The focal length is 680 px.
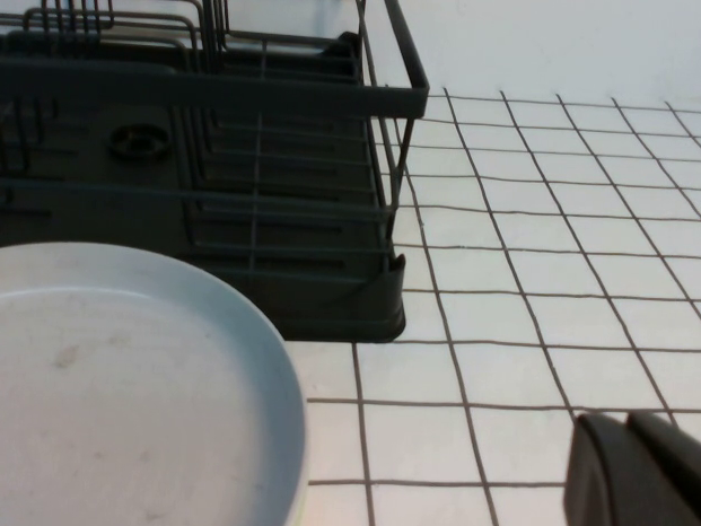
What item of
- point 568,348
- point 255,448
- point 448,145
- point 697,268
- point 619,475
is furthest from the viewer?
point 448,145

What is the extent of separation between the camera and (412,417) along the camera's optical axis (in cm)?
33.7

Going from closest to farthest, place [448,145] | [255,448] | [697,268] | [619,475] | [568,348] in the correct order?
[619,475] < [255,448] < [568,348] < [697,268] < [448,145]

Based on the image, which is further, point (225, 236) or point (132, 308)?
point (225, 236)

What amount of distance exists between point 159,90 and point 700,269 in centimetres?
37.1

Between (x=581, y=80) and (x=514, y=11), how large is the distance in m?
0.10

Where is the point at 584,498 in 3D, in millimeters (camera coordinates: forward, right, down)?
(105, 36, 36)

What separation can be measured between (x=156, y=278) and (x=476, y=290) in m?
0.20

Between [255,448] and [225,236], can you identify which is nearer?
[255,448]

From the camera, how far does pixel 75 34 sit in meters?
0.56

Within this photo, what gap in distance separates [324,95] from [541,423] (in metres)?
0.20

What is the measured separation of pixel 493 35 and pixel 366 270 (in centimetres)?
31.1

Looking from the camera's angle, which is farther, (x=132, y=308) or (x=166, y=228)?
(x=166, y=228)

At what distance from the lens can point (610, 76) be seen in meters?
0.65

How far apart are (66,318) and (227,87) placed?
127mm

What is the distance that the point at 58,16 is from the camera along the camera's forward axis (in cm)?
56.6

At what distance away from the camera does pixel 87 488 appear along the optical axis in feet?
0.85

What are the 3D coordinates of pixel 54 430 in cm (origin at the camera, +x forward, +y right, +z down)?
(27.4, -11.9, 6.8)

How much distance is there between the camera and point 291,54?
0.60 metres

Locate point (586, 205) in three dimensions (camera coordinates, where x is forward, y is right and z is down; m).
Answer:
(0.508, 0.173, -0.042)

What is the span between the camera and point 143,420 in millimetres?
282

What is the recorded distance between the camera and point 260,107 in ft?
0.94

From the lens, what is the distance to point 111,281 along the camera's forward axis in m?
0.31
